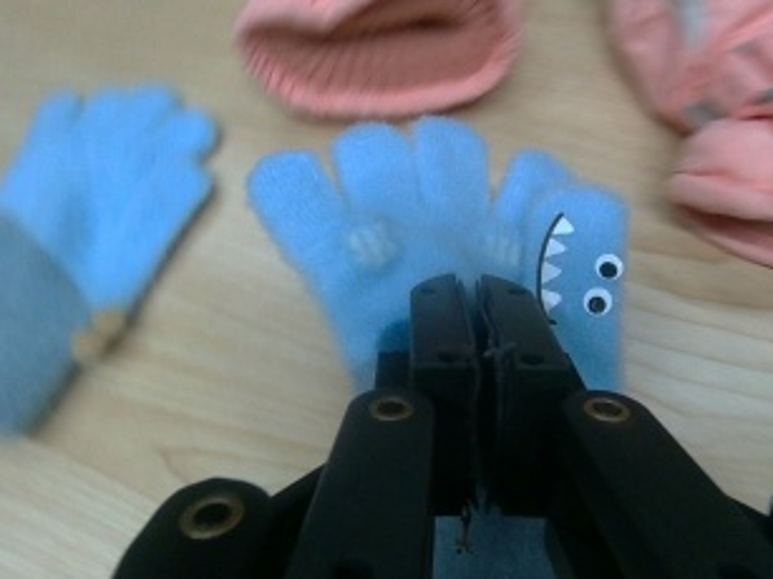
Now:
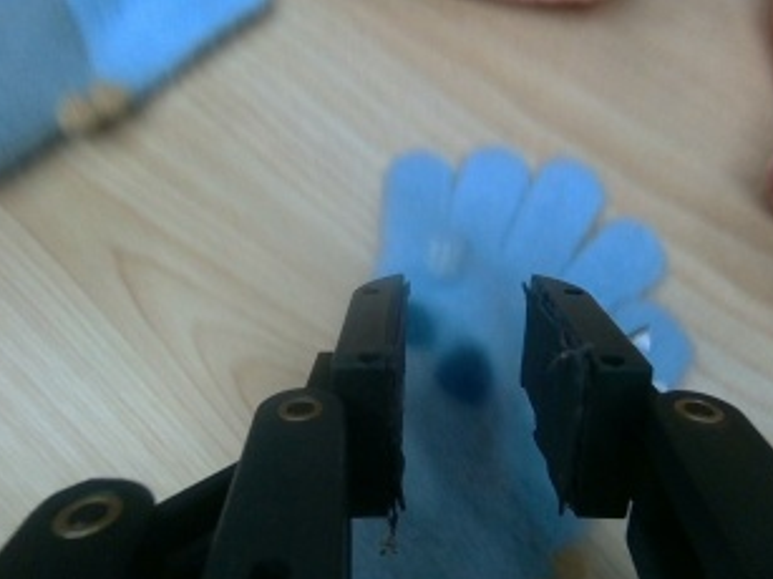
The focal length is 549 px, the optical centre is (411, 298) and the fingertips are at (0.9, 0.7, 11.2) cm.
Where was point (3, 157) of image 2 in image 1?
[37, 404]
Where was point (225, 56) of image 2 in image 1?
[192, 245]
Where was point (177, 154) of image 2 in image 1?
[182, 347]
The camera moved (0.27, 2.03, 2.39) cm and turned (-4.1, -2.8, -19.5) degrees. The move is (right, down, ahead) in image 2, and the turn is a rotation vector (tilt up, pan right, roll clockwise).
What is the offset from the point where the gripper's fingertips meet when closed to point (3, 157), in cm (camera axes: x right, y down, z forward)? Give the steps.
Match in image 1: (37, 404)
Lens distortion: small
Without the rotation = (37, 404) rotated by (4.1, 2.8, 19.5) degrees = (69, 240)
Shift in y = 240 - 157 = 83 px
Pixels from centre = 240 - 298 = -58 px
Depth = (focal length · move down - pixels from centre · move ahead) / shift = (549 · 2.03 - (-58) · 2.39) / 83 = (1114.47 - (-138.62)) / 83 = 1253.09 / 83 = 15.1 cm
Right of the camera ≈ -11.4 cm
Down from the camera ≈ -3.9 cm
Offset = (right, down, depth) - fingertips = (-11.4, -3.9, 15.1) - (0.9, 0.7, 11.2) = (-12.3, -4.6, 3.9) cm
Would the fingertips close on that exact spot? no
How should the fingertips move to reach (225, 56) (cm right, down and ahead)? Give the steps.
Match in image 1: (192, 245)
Lens distortion: small
Without the rotation = (192, 245) rotated by (4.1, 2.8, 19.5) degrees = (256, 141)
Shift in y = 141 - 56 = 85 px
Pixels from centre = 141 - 298 = -157 px
Depth = (focal length · move down - pixels from centre · move ahead) / shift = (549 · 2.03 - (-157) · 2.39) / 85 = (1114.47 - (-375.23)) / 85 = 1489.7 / 85 = 17.5 cm
Right of the camera = (x - centre x) · depth / focal length = (225 - 411) · 17.5 / 549 = -5.9 cm
Down from the camera = (y - centre y) · depth / focal length = (56 - 298) · 17.5 / 549 = -7.7 cm
Offset = (right, down, depth) - fingertips = (-5.9, -7.7, 17.5) - (0.9, 0.7, 11.2) = (-6.8, -8.4, 6.3) cm
Would the fingertips close on that exact spot? no
